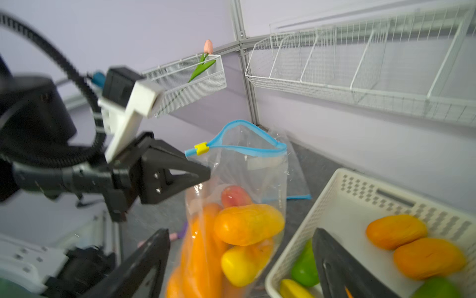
- the mango seen at (247, 224) approach depth from the fingertips: 9 cm
